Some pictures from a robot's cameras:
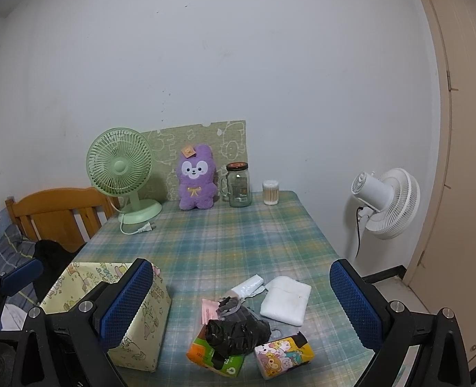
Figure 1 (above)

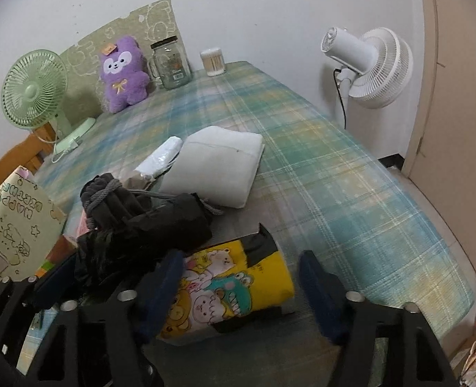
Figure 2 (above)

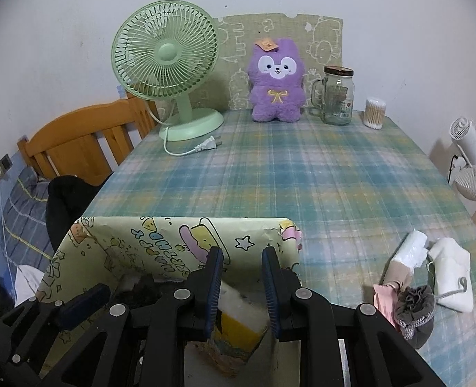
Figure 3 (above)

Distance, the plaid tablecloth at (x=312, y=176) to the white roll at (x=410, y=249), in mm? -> 186 mm.
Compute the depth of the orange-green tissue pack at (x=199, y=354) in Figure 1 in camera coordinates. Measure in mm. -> 204 mm.
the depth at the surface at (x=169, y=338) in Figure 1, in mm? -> 273 mm.
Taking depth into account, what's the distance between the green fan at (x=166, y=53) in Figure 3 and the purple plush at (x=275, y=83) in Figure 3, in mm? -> 253 mm.
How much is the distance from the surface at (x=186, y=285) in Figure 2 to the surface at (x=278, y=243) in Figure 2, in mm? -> 65 mm.
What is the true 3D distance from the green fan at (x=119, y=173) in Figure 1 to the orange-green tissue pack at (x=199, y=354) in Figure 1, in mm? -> 529 mm.
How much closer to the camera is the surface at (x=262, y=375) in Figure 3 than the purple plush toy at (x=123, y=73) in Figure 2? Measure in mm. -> 317 mm.
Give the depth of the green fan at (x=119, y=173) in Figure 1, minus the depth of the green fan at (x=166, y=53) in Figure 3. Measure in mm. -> 247 mm.
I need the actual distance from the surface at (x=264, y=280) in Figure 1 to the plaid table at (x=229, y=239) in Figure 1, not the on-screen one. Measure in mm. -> 177 mm.
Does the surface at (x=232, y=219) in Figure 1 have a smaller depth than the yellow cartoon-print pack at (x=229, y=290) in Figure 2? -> No.
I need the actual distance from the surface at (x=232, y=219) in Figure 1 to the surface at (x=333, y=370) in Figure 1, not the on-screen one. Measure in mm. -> 497 mm.
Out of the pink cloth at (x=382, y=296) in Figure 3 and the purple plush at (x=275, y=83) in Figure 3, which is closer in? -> The pink cloth.
